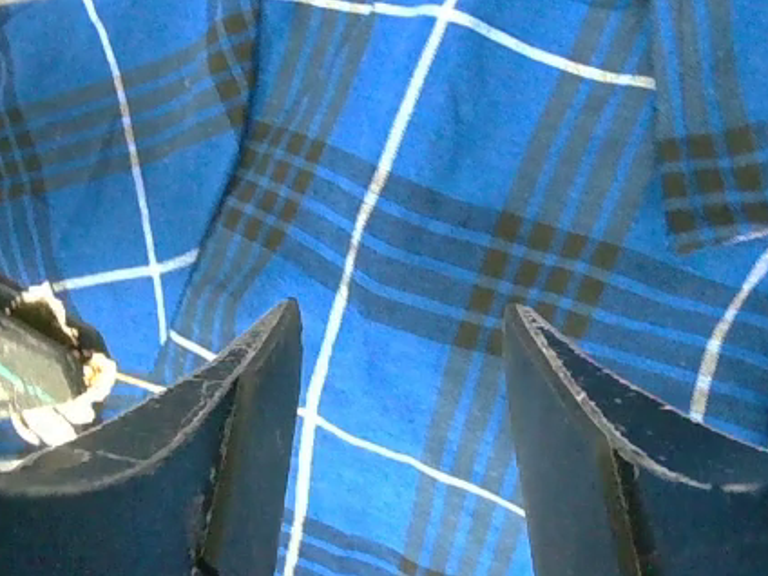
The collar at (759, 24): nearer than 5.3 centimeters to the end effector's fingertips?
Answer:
nope
